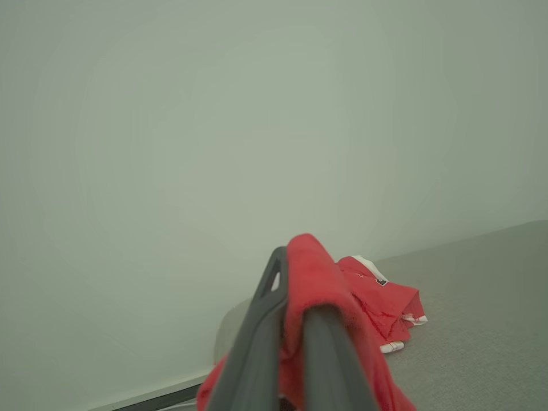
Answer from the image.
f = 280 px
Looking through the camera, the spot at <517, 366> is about 29 centimeters away.
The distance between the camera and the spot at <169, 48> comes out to 60 centimeters.
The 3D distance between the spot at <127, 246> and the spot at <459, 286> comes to 68 centimeters.
